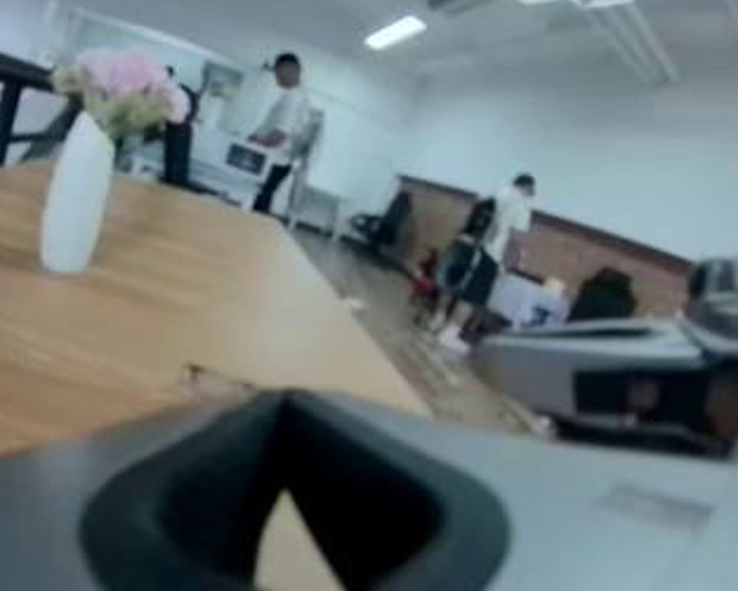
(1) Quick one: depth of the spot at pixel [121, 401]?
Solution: Roughly 0.25 m.
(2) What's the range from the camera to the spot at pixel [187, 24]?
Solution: Roughly 3.41 m.
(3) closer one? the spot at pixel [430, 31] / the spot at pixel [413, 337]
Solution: The spot at pixel [413, 337].
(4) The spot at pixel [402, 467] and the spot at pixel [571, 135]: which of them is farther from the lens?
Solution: The spot at pixel [571, 135].
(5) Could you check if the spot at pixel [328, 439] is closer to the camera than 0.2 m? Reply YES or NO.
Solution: YES.
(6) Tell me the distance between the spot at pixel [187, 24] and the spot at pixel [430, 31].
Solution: Roughly 3.34 m.
